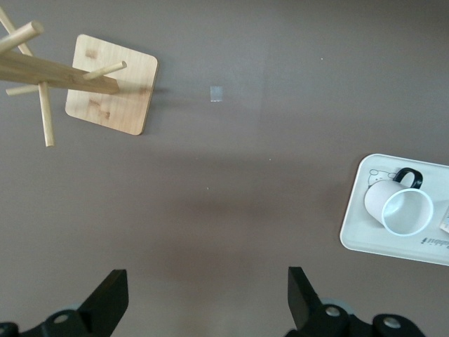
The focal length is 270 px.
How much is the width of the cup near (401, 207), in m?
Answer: Something like 0.100 m.
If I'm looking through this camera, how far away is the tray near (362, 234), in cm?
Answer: It's 60.3 cm away.
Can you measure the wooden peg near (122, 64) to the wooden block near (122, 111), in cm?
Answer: ~18.7 cm
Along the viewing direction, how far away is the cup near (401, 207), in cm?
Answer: Roughly 59.0 cm.
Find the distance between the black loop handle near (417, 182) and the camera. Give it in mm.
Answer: 567 mm from the camera.
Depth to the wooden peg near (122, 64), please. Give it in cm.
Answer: Its depth is about 38.0 cm.
